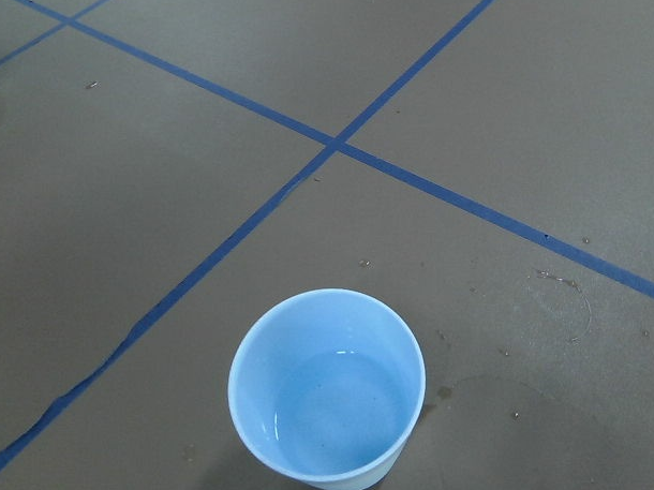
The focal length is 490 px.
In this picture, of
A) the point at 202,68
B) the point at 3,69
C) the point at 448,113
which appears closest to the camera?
the point at 448,113

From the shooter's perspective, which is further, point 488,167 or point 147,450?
point 488,167

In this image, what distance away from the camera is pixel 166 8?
1.828 feet

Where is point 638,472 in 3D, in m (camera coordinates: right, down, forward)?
(0.149, 0.109, 0.234)

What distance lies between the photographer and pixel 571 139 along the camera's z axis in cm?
36.2

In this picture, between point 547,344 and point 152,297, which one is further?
point 152,297

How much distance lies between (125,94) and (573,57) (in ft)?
1.32

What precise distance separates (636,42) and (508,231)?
0.24 meters

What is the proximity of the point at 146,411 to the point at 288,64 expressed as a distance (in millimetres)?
326

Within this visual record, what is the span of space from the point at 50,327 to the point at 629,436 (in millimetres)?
344

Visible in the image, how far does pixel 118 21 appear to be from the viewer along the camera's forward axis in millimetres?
553

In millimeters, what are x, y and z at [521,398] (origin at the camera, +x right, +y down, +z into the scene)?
(103, 81, 261)

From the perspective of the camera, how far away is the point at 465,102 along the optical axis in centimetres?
40.1

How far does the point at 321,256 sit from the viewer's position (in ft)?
1.09

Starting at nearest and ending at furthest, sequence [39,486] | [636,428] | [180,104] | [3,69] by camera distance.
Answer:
1. [636,428]
2. [39,486]
3. [180,104]
4. [3,69]

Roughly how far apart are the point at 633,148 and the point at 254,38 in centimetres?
35.5

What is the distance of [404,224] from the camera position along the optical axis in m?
0.34

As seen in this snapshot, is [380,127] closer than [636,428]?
No

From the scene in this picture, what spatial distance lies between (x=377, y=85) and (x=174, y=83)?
195 mm

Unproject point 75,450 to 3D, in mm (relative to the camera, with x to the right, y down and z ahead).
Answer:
(-140, 114, 276)

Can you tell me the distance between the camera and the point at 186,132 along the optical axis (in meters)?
0.42

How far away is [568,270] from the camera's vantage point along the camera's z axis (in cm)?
30.1

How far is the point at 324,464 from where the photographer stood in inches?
9.84
